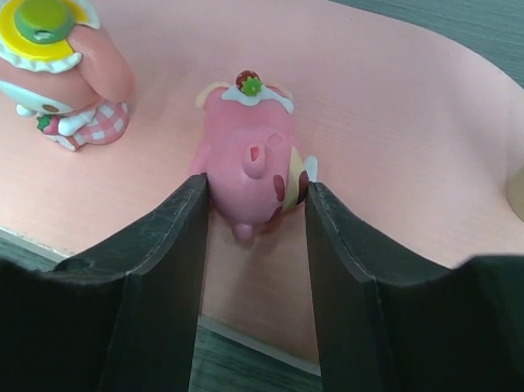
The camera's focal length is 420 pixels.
The yellow hat seen at x=29, y=24: left or right of the hand? Tell me briefly. Horizontally, the yellow hat seen at x=29, y=24 is offset from the gripper to the left.
How much reach is still needed along the approach axis to get level with the yellow hat seen at x=29, y=24? (in m) Tell me briefly. The approach-axis offset between the TCP and the yellow hat seen at x=29, y=24 is 0.025 meters.
Determine how far the end effector tips are from the pink bear toy seen at x=247, y=154. (in m) Tell me briefly. The distance separating the pink bear toy seen at x=247, y=154 from the fingertips is 0.025 meters.
